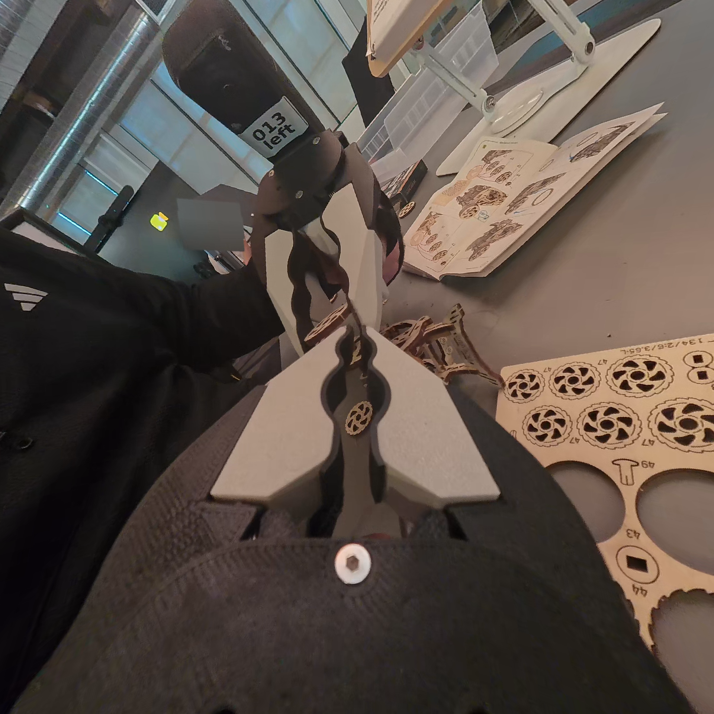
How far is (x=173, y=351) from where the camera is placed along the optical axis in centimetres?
36.9

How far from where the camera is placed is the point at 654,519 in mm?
108

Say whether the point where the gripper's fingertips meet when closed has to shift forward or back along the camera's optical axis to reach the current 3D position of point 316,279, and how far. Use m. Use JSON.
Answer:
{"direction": "forward", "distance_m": 0.074}

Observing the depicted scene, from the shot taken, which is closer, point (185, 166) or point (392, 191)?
point (392, 191)

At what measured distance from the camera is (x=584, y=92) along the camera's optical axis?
0.303 meters

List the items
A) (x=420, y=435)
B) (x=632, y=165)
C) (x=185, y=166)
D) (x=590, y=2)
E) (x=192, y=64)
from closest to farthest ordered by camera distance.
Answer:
(x=420, y=435), (x=192, y=64), (x=632, y=165), (x=590, y=2), (x=185, y=166)

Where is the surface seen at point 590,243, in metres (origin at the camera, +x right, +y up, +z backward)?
(0.153, 0.075, -0.197)

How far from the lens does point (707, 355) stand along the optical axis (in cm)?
12.0

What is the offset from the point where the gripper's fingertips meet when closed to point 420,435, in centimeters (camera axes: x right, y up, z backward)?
(1.6, -3.5, 7.5)

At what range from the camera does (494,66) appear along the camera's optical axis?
60.2cm

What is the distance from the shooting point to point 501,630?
0.140 ft

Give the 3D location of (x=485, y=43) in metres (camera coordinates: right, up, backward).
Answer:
(0.247, 0.601, -0.575)

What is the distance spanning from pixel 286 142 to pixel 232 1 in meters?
5.776

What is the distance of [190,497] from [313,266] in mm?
188

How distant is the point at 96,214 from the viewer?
402.1 cm

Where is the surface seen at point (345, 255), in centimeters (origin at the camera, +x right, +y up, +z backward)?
(-0.7, 5.8, -17.1)

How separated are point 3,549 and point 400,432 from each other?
222 mm

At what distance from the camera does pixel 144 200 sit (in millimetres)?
3217

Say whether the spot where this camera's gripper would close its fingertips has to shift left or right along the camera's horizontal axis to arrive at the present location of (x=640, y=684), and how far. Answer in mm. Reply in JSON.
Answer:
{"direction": "right", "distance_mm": 38}

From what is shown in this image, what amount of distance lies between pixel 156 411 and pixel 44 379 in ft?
0.239

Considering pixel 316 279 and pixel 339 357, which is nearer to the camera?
pixel 339 357

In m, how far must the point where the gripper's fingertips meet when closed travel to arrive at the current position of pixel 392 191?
0.467

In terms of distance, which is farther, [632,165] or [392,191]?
[392,191]

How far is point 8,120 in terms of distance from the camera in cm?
289.1

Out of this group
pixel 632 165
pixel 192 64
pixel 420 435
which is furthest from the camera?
pixel 632 165

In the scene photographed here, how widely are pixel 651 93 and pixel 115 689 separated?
41.6 cm

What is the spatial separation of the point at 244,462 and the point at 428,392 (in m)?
0.055
